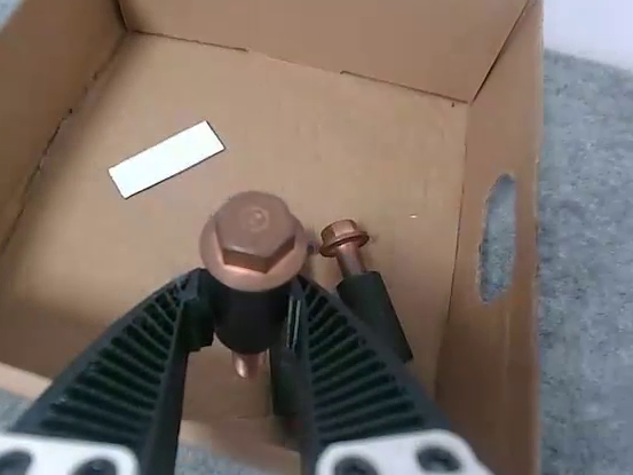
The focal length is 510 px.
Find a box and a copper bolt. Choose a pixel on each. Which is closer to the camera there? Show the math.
Box: at (366, 85), depth ≈ 26.5 cm
Copper bolt: at (343, 237), depth ≈ 20.3 cm
Depths: 20.3 < 26.5
Closer to the camera: copper bolt
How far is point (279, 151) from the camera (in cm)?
24.5
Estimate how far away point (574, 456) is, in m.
0.188
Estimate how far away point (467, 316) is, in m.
0.188
